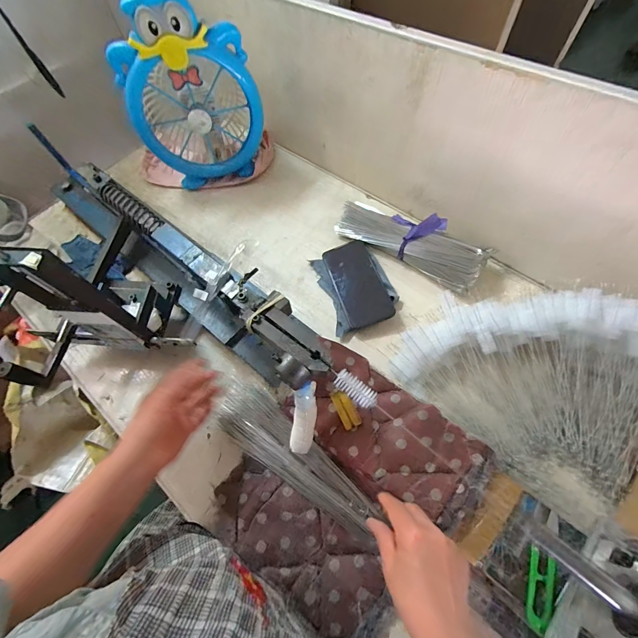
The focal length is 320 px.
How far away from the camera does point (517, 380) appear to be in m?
0.457

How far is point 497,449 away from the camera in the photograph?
43.3 cm

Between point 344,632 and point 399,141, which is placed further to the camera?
point 399,141

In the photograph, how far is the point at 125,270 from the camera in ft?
1.999

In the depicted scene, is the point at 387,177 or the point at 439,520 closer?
the point at 439,520

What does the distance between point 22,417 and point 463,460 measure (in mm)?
693

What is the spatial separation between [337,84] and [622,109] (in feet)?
1.271

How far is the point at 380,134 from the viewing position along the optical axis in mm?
551

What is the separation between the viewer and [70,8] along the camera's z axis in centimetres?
69.9

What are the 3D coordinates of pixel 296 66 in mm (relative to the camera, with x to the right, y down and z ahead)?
(-39, -443, 567)

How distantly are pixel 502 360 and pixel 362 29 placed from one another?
502 millimetres

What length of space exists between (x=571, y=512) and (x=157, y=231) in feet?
2.114

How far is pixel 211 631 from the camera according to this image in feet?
0.732

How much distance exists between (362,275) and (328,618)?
45.2 cm

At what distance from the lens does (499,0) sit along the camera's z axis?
2.972ft

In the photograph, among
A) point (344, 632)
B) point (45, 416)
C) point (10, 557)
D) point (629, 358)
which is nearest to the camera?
point (10, 557)

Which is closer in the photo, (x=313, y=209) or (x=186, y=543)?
(x=186, y=543)

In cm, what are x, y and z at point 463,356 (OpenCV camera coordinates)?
(21.1, 5.5, 47.0)

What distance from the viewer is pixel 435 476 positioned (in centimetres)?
37.2

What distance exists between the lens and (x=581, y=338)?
17.25 inches

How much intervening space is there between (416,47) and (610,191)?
0.299 m

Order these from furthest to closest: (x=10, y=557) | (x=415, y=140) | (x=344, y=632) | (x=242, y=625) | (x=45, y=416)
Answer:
(x=45, y=416), (x=415, y=140), (x=344, y=632), (x=10, y=557), (x=242, y=625)

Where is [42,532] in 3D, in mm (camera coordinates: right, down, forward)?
(-256, 197, 299)
